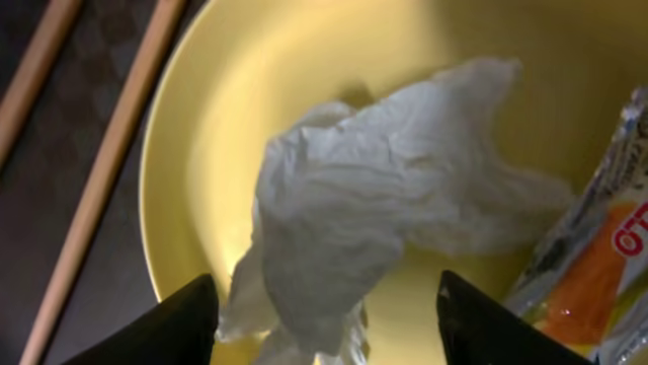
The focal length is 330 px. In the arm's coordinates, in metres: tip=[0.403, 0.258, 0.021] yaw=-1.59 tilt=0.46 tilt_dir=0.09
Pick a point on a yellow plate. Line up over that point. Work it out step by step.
Yellow plate: at (275, 56)
Spot straight below the gripper: (320, 301)
Offset right in the picture ≈ -0.018 m
Offset up in the picture ≈ 0.080 m
Picture right, in the arm's axes = (cos(yaw), sin(yaw)) = (cos(-1.59), sin(-1.59)) = (-0.019, -1.000)
Picture up, in the arm's axes = (-sin(yaw), cos(yaw)) = (1.000, -0.019)
Move = offset right * picture right + offset up * picture up = -0.018 * (-0.019, -1.000) + 0.080 * (1.000, -0.019) = (0.080, 0.016) m
Goal = tip + move = (0.403, 0.258) + (0.080, 0.016) = (0.483, 0.274) m
Distance to move = sqrt(0.080^2 + 0.016^2) = 0.082 m
Already lined up (within 0.02 m)? 0.082 >= 0.02, so no
